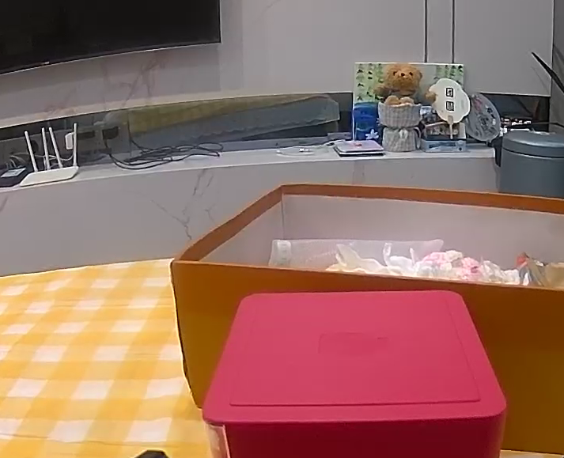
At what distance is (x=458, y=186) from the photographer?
6.102 feet

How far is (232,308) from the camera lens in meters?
0.380

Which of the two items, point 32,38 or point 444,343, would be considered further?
point 32,38

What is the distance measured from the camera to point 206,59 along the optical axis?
1.980 metres

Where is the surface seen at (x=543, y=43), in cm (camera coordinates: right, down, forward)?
(93.0, -71.2, 196.4)

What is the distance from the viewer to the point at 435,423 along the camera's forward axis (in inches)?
8.05

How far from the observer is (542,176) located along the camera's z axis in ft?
5.301

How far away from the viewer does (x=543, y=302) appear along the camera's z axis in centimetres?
30.5

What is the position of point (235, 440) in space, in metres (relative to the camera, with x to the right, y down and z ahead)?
(-0.019, 0.079, 0.213)

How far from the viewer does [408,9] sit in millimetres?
1935

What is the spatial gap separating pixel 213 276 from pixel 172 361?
145mm

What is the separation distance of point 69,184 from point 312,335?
171.7 cm

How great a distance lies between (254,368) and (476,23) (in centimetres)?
200.0

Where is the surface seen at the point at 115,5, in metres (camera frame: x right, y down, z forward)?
(-0.560, -0.743, 1.816)

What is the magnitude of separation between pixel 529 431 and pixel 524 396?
2.8cm

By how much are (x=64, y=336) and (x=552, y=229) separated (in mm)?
466

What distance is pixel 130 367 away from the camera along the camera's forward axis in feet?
1.577

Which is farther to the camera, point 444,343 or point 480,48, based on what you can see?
point 480,48

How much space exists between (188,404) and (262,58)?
1714mm

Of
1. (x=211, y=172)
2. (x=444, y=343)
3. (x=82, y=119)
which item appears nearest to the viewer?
(x=444, y=343)

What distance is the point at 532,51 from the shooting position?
6.472 ft

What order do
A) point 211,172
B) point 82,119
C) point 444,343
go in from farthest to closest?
point 82,119 > point 211,172 > point 444,343
